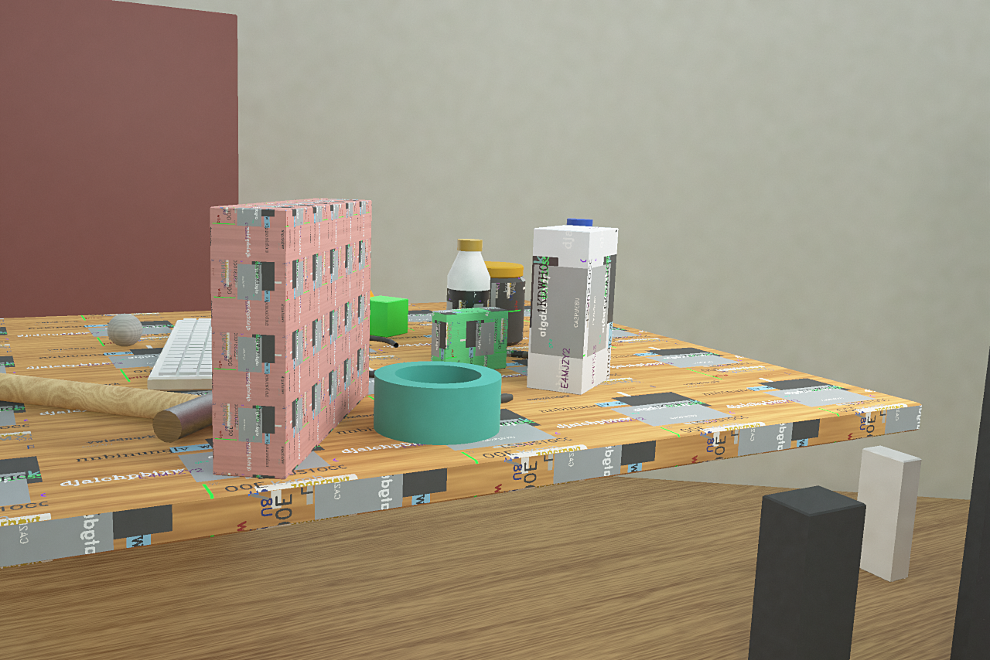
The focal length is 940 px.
[request] For this image, determine the depth of the box at (286, 328).
[A] 1069 mm
[B] 656 mm
[C] 403 mm
[D] 248 mm
[reply] B
[request] For this image, determine the depth of the ball at (124, 330).
[A] 722 mm
[B] 1110 mm
[C] 470 mm
[D] 1706 mm
[reply] B
[request] For this image, determine the depth of the cube at (388, 316).
[A] 427 mm
[B] 876 mm
[C] 611 mm
[D] 1255 mm
[reply] D
[request] For this image, determine the depth of the spot at (852, 573).
[A] 753 mm
[B] 1243 mm
[C] 2053 mm
[reply] C
[request] For this image, determine the depth of the spot at (473, 261).
[A] 528 mm
[B] 253 mm
[C] 1104 mm
[reply] C
[request] For this image, determine the depth of the spot at (384, 325).
[A] 1257 mm
[B] 785 mm
[C] 2013 mm
[reply] A
[request] Judging from the image, how far is the box at (286, 328) from the cube at (388, 316)?
[A] 330 mm
[B] 598 mm
[reply] B
